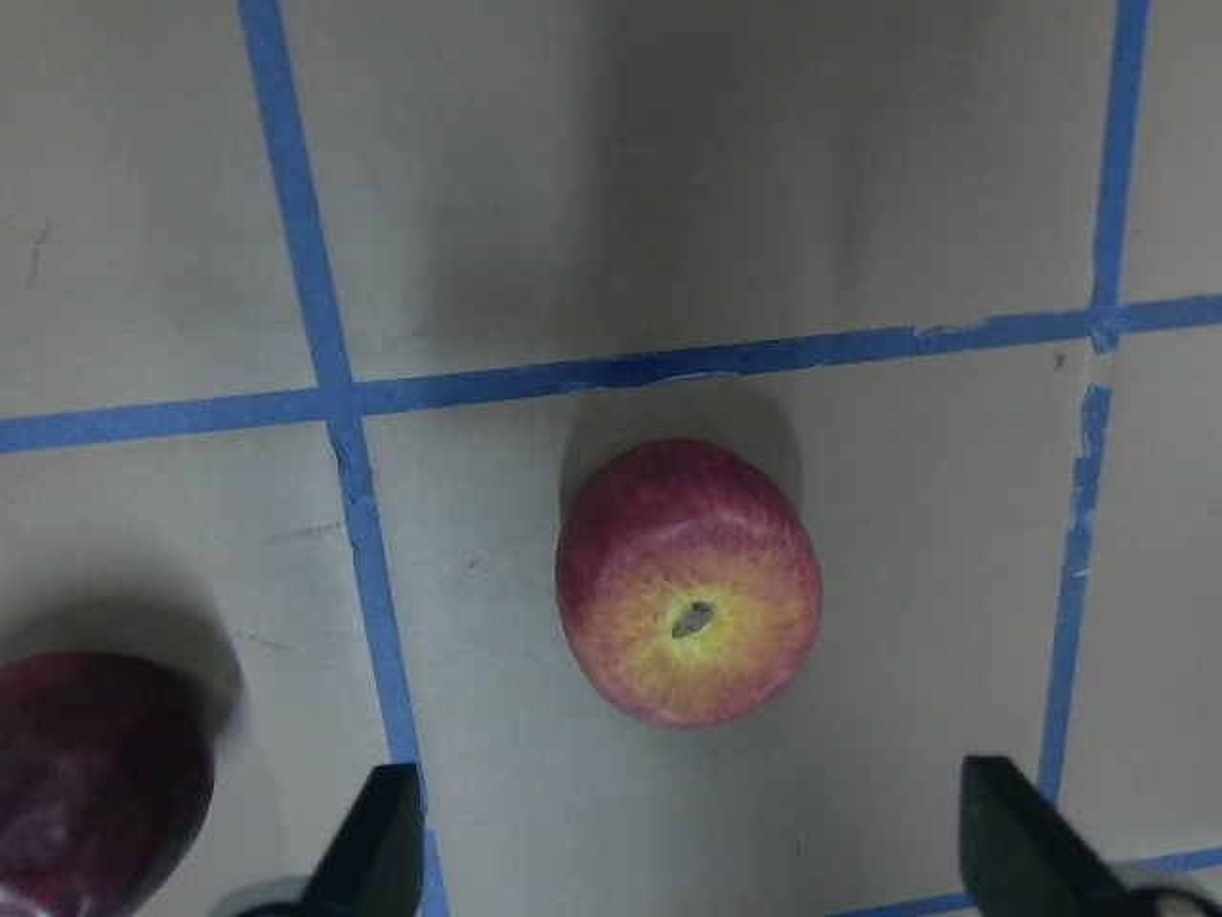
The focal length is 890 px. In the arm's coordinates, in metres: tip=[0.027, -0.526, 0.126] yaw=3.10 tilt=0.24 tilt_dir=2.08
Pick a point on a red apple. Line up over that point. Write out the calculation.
Red apple: at (690, 593)
Spot straight below the gripper: (632, 608)
Offset right in the image: about 0.015 m
Offset up in the image: about 0.003 m
Image right, in the arm's axes = (cos(yaw), sin(yaw)) = (cos(3.10), sin(3.10)) = (-0.999, 0.042)
Image up, in the arm's axes = (-sin(yaw), cos(yaw)) = (-0.042, -0.999)
Move = offset right * image right + offset up * image up = 0.015 * (-0.999, 0.042) + 0.003 * (-0.042, -0.999) = (-0.015, -0.002) m
Goal = tip + move = (0.027, -0.526) + (-0.015, -0.002) = (0.012, -0.528) m
Distance to move = sqrt((-0.015)^2 + (-0.002)^2) = 0.015 m
Lined up already (within 0.02 m)? 0.015 < 0.02, so yes
